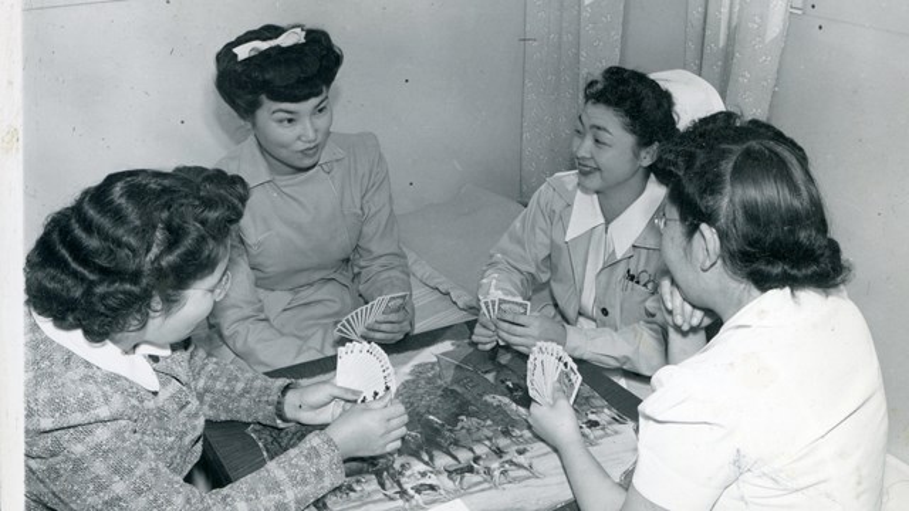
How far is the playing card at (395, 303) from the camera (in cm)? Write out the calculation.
Edge pixels: (383, 314), (410, 293)
True size ≈ 9.6 cm
Apparent size = √((410 − 383)² + (314 − 293)²) = 34 px
Focal length ≈ 910 px
Depth = focal length × true size / apparent size = 910 × 9.6 / 34 = 256.9 cm
